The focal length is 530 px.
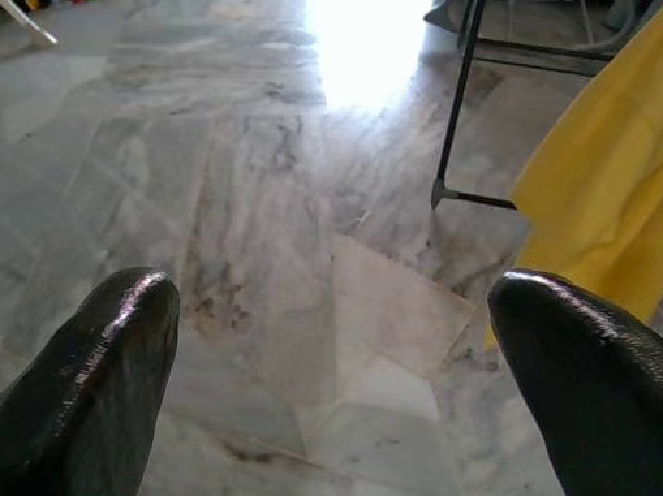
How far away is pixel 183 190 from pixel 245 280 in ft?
0.979

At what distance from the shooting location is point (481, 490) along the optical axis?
30.39 inches

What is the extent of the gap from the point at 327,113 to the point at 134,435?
137.0cm

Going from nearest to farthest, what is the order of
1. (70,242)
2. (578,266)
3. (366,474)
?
(578,266)
(366,474)
(70,242)

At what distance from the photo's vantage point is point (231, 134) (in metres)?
1.319

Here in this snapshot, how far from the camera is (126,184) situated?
1.176m

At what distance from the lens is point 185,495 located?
75.3 cm

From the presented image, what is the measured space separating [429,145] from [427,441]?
75.5 cm

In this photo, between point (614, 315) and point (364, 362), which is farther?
point (364, 362)

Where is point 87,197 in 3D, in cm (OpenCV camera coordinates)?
(-53.3, -11.1, 114.1)

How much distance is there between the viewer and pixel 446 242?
43.28 inches

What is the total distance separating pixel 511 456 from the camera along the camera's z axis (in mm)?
809

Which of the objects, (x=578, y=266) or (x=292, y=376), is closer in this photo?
(x=578, y=266)

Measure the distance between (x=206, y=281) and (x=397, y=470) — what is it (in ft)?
1.580

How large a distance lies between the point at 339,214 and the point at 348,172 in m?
0.140

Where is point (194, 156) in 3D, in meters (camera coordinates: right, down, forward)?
(-0.325, -0.215, 1.252)

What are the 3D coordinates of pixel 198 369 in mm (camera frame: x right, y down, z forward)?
(-225, 205, 877)

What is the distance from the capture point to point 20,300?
94.5 centimetres

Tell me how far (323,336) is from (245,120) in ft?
2.223

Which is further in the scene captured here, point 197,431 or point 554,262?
point 197,431

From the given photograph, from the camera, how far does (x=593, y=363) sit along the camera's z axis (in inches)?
2.92

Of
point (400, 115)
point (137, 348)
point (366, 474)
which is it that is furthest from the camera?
point (400, 115)

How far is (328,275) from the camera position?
102.4 cm
